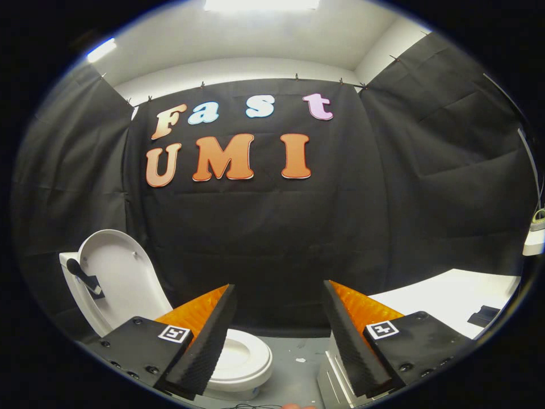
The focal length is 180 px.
Does the spot at pixel (193, 177) lie beyond 700 mm of the camera? True or false?
Answer: True
Work out how far the spot at pixel (297, 145) is from the camera's viewpoint. Reply in plain English.
Answer: The photo places the spot at pixel (297, 145) at a depth of 1219 mm.
The spot at pixel (411, 207) — depth? Reply in plain English.
Answer: The distance from the camera to the spot at pixel (411, 207) comes out to 981 mm.
